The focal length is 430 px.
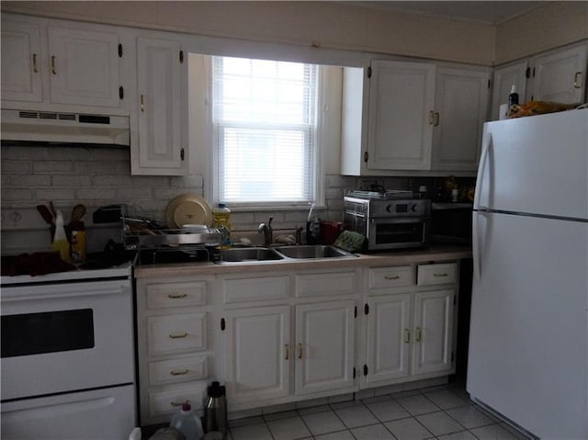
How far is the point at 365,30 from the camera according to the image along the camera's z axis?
9.20ft

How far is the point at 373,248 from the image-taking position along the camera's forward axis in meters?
2.70

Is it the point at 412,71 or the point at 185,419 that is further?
the point at 412,71

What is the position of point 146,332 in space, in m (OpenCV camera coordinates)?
(-0.75, 0.57, 2.21)

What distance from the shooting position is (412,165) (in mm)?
2963

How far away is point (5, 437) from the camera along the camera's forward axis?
1986mm

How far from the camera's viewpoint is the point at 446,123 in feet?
9.87

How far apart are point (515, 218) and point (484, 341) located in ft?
2.49

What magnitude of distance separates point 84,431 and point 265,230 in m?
1.50

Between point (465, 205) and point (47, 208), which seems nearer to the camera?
point (47, 208)

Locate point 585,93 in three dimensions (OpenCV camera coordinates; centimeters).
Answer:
(168, -73, 249)

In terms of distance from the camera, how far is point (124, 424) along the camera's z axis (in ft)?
7.02

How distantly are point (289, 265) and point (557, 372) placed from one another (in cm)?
140

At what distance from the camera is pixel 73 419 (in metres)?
2.06

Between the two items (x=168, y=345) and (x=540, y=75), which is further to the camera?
(x=540, y=75)

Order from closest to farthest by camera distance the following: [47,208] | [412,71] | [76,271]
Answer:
[76,271]
[47,208]
[412,71]

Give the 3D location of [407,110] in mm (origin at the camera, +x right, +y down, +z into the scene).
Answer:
(761, -734, 2904)

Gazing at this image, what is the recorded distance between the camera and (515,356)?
7.53ft

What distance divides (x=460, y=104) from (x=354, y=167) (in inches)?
34.5

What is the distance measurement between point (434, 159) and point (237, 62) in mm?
1497

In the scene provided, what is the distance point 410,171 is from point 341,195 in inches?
20.8

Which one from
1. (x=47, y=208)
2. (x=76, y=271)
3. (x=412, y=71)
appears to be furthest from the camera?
(x=412, y=71)

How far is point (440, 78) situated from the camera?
2957 millimetres
